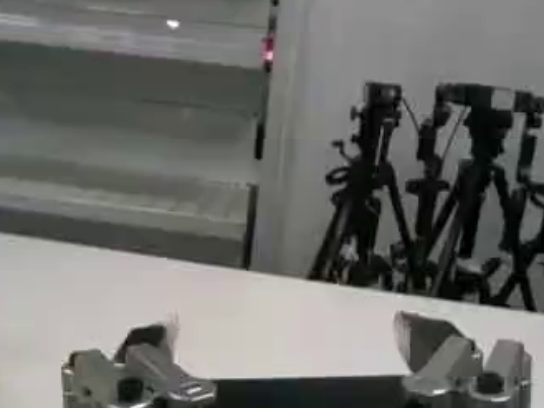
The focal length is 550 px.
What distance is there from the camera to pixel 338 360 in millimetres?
496

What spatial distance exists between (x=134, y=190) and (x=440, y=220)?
74.9cm

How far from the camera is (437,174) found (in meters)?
1.251

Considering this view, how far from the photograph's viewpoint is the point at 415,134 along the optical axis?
164.7cm

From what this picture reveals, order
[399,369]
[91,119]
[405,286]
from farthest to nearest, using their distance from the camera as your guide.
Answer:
[91,119] > [405,286] > [399,369]

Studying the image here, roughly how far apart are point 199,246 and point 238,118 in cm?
37.6

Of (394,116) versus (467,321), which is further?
(394,116)

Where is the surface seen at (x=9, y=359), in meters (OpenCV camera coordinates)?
(-0.212, 0.126, 0.440)

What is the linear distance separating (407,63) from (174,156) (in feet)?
2.421

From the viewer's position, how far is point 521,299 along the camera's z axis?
1.490 meters

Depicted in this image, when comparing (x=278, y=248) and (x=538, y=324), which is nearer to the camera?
(x=538, y=324)

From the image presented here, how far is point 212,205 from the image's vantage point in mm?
1310

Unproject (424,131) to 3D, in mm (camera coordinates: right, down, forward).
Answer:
(346, -165, 1244)

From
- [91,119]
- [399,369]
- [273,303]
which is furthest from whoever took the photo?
[91,119]

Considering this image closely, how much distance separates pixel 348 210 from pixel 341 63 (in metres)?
0.581

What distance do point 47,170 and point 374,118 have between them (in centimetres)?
86.8

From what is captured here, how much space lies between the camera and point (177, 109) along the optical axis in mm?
1529

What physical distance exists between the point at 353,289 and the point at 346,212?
1.902ft

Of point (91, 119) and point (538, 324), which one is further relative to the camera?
point (91, 119)

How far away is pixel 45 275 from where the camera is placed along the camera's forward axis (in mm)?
626

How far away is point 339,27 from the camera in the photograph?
1.618 m

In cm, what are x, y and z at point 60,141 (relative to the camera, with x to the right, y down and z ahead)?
(-60.5, -17.9, 157.6)

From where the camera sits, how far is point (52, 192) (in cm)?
127.8
